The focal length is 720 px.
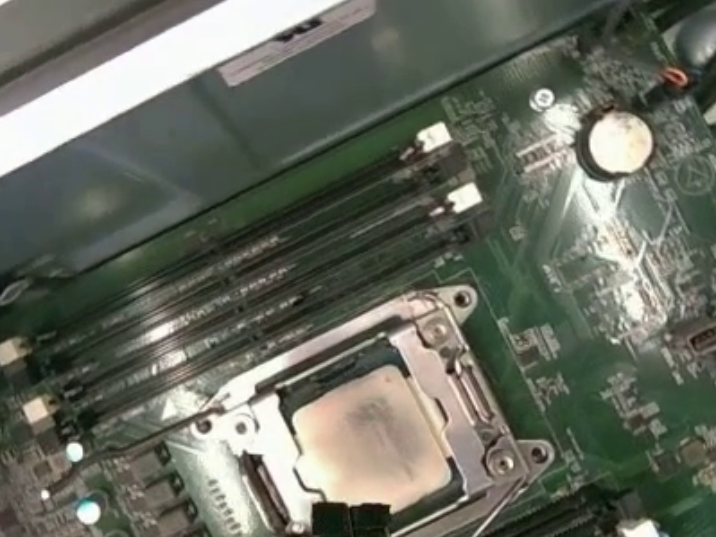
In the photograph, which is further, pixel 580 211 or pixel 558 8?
pixel 580 211

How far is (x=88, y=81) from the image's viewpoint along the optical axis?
84 millimetres

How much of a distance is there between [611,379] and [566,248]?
0.147 ft

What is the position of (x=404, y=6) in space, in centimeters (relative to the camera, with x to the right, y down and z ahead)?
(0.9, -5.0, 13.6)

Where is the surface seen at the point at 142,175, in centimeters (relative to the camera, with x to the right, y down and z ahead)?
(-5.0, -2.2, 16.1)

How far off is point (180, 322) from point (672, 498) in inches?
6.66

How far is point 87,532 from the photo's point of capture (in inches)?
9.11

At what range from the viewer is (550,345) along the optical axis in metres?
0.235

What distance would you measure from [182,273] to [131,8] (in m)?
0.155

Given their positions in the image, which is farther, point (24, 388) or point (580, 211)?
point (580, 211)

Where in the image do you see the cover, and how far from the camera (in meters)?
(465, 381), 0.228 meters

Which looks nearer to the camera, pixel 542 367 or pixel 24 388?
pixel 24 388

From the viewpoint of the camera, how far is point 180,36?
0.084 m

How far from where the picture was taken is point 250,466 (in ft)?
0.750

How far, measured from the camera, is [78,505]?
0.225m

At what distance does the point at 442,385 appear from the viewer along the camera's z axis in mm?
227

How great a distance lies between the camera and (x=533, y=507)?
0.771 ft

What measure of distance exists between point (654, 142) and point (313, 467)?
149mm

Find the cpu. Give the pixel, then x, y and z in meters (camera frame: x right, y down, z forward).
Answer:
[368, 435], at (0.003, 0.052, 0.226)
